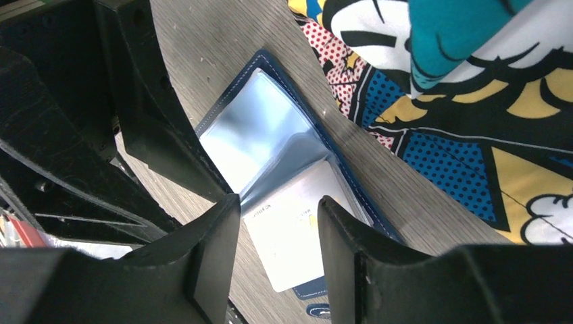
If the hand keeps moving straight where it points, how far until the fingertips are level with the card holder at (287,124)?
5.0 centimetres
